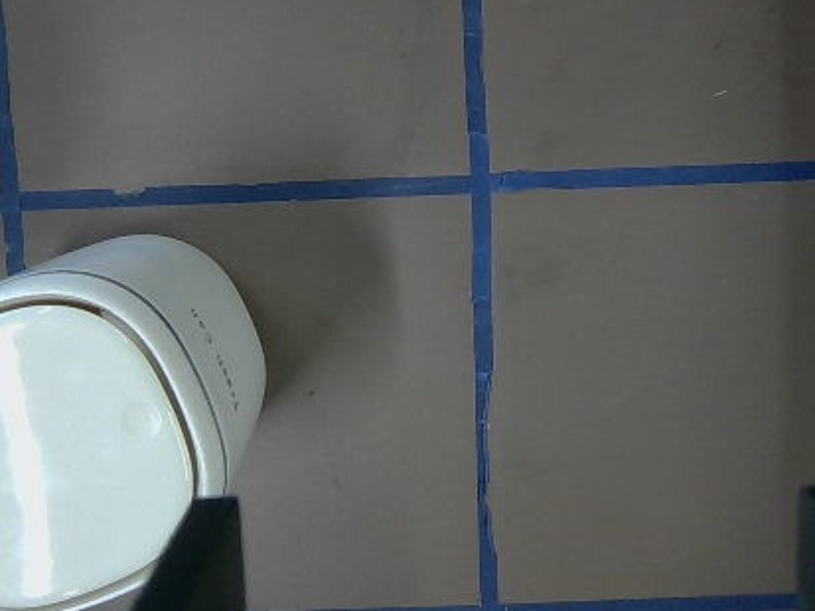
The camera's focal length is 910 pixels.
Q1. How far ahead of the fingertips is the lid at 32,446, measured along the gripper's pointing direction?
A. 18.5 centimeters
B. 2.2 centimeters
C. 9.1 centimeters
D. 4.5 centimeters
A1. A

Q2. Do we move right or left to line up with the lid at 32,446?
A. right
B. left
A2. B

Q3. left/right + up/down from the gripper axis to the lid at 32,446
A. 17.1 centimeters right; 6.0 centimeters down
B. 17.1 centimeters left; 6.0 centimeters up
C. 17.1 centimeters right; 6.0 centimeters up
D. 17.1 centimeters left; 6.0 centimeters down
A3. D

